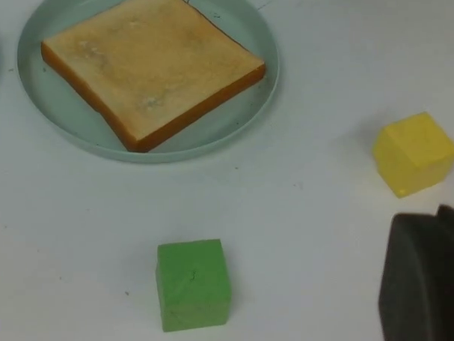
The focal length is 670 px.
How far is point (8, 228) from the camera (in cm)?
39.4
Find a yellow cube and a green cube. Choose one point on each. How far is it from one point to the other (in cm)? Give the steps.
Yellow cube: at (413, 153), depth: about 41.0 cm
Green cube: at (192, 284), depth: about 34.1 cm
Offset across the image: about 14.9 cm
Depth offset = 41.0 - 34.1 = 6.9 cm
Straight-line distance = sqrt(offset across the image^2 + depth offset^2) = sqrt(14.9^2 + 6.9^2) = 16.4 cm
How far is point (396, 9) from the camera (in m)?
0.55
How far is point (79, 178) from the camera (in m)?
0.42
